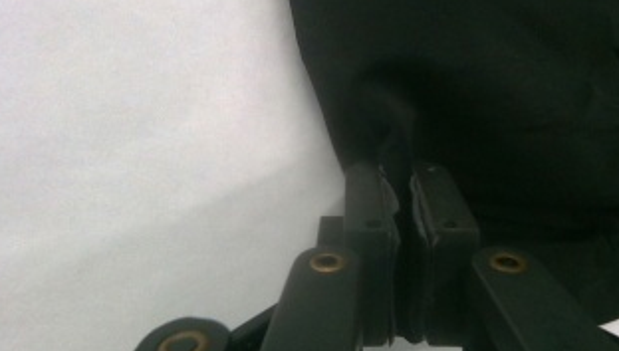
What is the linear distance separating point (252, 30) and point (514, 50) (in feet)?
0.326

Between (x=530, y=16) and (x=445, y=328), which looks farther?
(x=530, y=16)

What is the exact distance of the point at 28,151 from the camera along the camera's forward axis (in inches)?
3.86

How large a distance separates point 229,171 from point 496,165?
0.087 metres

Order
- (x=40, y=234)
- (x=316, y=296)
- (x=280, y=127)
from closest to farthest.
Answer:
(x=316, y=296)
(x=40, y=234)
(x=280, y=127)

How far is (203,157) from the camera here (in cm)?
10.8

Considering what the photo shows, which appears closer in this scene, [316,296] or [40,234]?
[316,296]

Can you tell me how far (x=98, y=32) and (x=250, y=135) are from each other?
45mm

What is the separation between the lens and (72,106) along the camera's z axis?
0.340 ft

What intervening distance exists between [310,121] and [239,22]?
1.63 inches

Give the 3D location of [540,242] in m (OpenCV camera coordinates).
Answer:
(0.081, 0.024, 0.143)

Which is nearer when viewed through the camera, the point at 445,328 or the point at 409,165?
the point at 445,328

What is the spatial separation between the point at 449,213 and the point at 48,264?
8.0cm

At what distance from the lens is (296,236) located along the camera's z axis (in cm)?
10.9

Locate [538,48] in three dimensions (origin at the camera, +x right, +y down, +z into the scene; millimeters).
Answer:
(91, -51, 162)

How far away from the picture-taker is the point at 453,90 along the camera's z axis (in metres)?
0.133

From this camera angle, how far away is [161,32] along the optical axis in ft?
0.379

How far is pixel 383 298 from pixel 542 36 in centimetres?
14.2

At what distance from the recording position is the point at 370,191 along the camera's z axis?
90 millimetres

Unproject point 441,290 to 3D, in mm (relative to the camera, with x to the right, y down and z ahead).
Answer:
(24, 21, 76)

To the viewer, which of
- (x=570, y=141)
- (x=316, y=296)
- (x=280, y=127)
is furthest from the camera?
(x=570, y=141)

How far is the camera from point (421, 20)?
0.438 feet

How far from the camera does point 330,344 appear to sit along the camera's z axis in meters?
0.055
